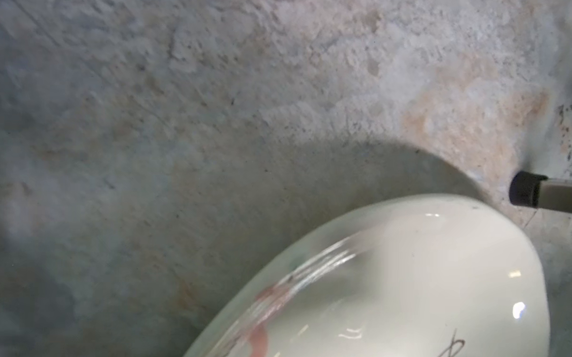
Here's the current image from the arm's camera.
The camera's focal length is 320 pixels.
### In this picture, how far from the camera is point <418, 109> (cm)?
12.5 centimeters

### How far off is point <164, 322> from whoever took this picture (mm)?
94 millimeters

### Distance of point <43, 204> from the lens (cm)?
7.9 centimeters

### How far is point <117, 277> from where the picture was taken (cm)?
8.8 centimeters

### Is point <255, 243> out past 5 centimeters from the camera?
yes

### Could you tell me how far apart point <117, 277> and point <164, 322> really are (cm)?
1.9 centimeters

